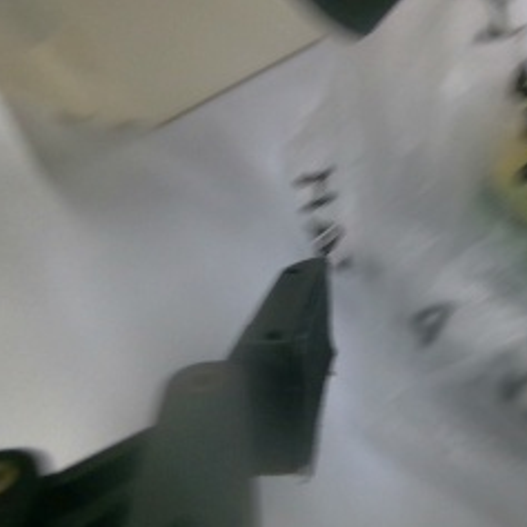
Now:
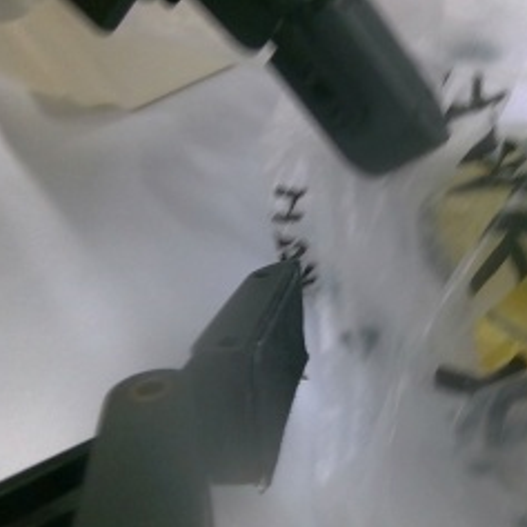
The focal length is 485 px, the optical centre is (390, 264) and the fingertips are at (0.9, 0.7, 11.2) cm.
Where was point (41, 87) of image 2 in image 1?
[67, 108]
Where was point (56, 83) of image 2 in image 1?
[82, 104]
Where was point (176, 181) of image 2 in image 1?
[204, 179]
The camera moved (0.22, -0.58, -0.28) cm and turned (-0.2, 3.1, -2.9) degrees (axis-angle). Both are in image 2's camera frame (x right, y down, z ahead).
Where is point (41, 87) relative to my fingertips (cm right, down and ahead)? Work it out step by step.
Same point in image 1: (67, 108)
Lens distortion: small
Corrected for the turn = (67, 108) rotated by (0.2, -3.1, 2.9) degrees = (36, 83)
Parallax in x = 36 - 41 = -5 px, too small to triangulate
Estimated depth ≈ 20.9 cm
Right of the camera ≈ -15.2 cm
Down from the camera ≈ -7.7 cm
Offset = (right, down, depth) - fingertips = (-15.2, -7.7, 20.9) - (0.9, 0.7, 11.2) = (-16.1, -8.4, 9.7) cm
Between the fingers? no
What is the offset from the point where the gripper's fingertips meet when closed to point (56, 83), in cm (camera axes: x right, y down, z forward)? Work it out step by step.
Same point in image 1: (82, 104)
Lens distortion: small
Corrected for the turn = (82, 104) rotated by (0.2, -3.1, 2.9) degrees = (52, 80)
Parallax in x = 52 - 56 = -4 px, too small to triangulate
Estimated depth ≈ 20.3 cm
Right of the camera ≈ -14.1 cm
Down from the camera ≈ -7.7 cm
Offset = (right, down, depth) - fingertips = (-14.1, -7.7, 20.3) - (0.9, 0.7, 11.2) = (-15.0, -8.4, 9.1) cm
Between the fingers? no
